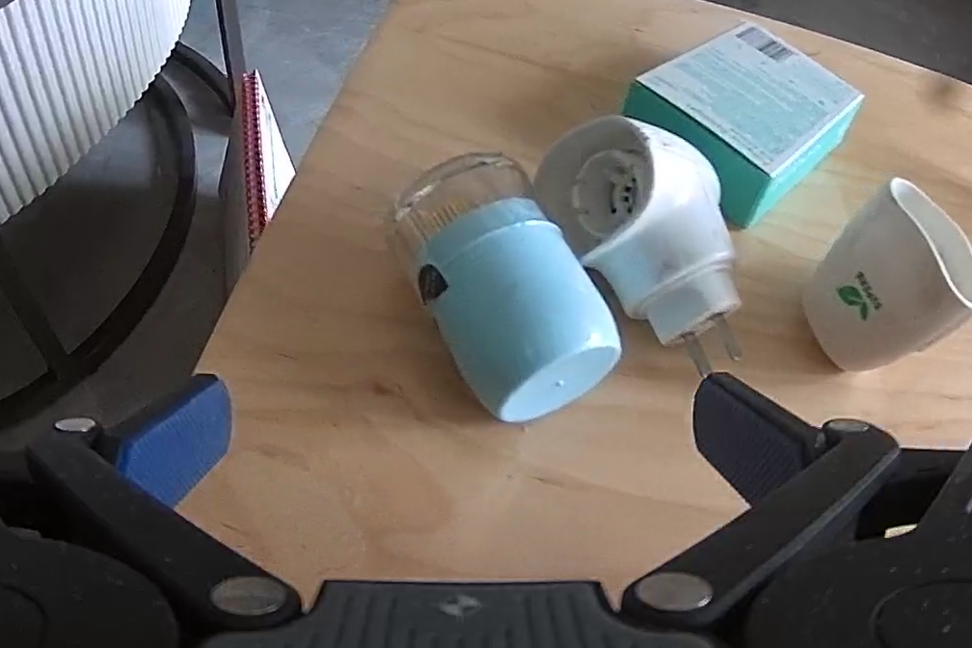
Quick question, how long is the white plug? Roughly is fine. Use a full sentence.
The overall length of the white plug works out to 3 inches.
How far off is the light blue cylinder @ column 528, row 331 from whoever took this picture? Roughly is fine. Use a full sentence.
From the lens, the light blue cylinder @ column 528, row 331 is about 7 inches away.
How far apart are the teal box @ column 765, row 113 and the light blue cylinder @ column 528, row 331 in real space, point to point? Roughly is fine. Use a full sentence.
The distance of the teal box @ column 765, row 113 from the light blue cylinder @ column 528, row 331 is about 6 inches.
